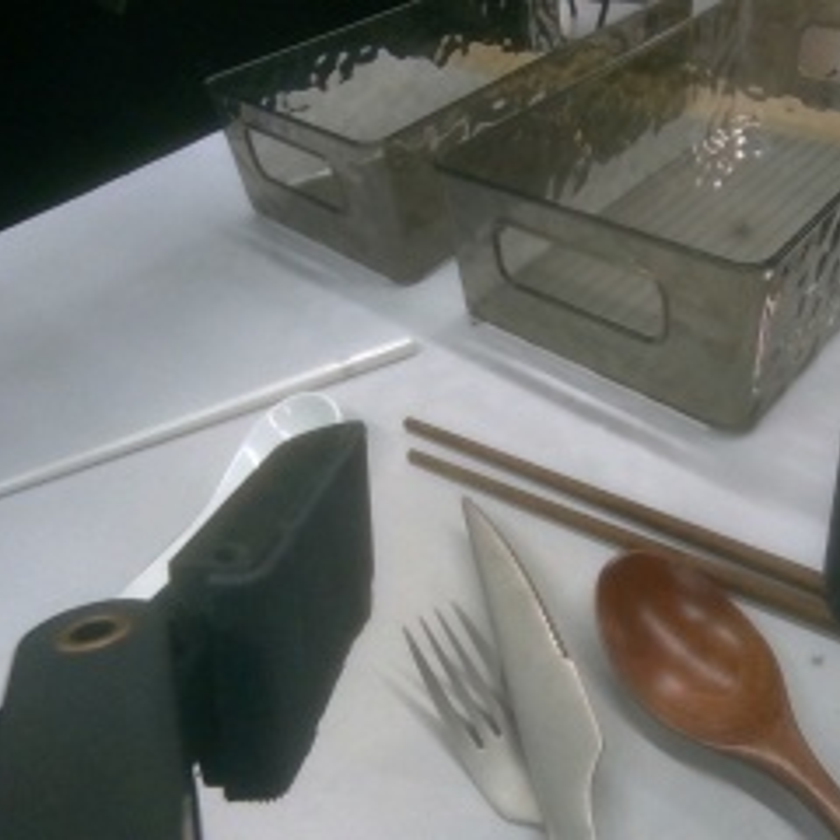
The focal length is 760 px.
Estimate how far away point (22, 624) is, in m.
0.264
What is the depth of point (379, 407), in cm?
32.5
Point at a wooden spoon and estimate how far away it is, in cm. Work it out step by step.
Pixel: (691, 652)
Endpoints: (700, 745), (779, 665)
Span in the image = sqrt((779 - 700)^2 + (745 - 665)^2) = 112 px
True span ≈ 3.2 cm
Depth = focal length * true span / span in the image = 760 * 3.2 / 112 = 21.7 cm
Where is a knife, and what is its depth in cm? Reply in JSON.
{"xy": [537, 670], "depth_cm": 21.4}
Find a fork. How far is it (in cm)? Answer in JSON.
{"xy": [467, 687], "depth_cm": 22.8}
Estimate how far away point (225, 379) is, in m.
0.351
